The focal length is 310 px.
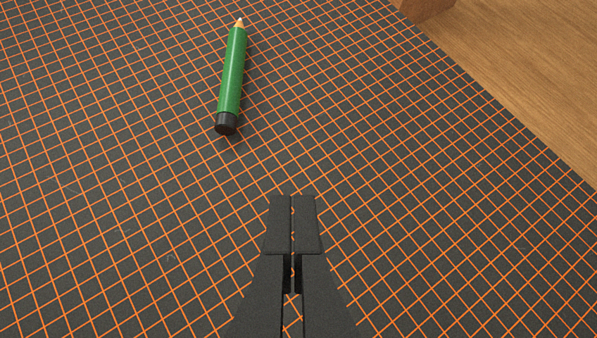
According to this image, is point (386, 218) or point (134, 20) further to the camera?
point (134, 20)

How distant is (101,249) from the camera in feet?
0.628

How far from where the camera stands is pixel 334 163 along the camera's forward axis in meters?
0.225

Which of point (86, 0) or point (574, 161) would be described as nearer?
point (86, 0)

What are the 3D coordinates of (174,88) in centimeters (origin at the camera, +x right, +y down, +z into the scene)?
(-9.8, -6.4, 24.5)

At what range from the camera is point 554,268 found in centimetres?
20.3

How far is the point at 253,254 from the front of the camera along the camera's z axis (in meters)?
0.196

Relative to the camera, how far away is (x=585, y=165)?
4.097 ft

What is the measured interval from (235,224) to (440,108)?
7.34 inches

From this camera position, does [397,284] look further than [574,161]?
No

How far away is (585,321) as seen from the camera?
0.191 meters

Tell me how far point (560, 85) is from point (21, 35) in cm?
187.3

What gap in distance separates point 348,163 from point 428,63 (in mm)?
127

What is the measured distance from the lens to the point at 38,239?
0.192 m

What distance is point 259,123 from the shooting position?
9.28 inches

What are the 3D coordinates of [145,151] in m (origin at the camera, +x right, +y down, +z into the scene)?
(-0.110, -0.012, 0.221)
